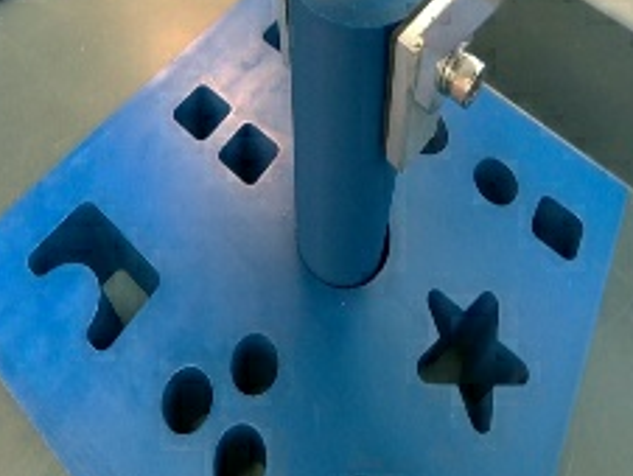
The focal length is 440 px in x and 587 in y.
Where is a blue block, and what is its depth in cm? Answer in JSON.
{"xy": [267, 441], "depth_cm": 15.7}
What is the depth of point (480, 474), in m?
0.158
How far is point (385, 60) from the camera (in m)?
0.115
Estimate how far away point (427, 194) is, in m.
0.212
